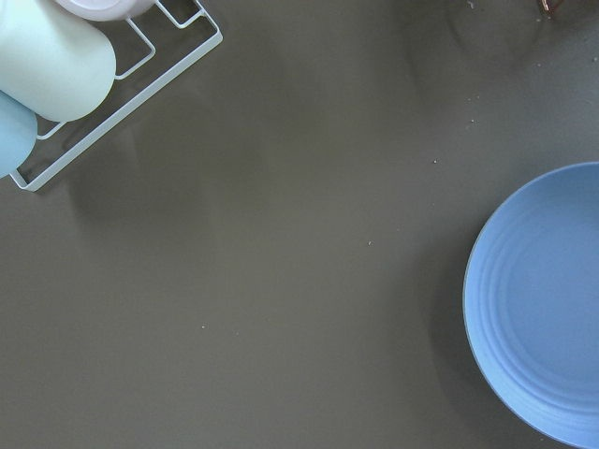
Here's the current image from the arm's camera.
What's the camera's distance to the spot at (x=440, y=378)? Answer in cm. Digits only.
36.9
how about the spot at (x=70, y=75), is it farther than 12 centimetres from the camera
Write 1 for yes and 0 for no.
1
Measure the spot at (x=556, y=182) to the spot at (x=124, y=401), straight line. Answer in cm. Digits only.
41.1
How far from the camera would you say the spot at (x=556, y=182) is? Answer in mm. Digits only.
354
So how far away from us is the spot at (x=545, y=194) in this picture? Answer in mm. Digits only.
359
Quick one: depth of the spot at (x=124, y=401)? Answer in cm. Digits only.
38.2
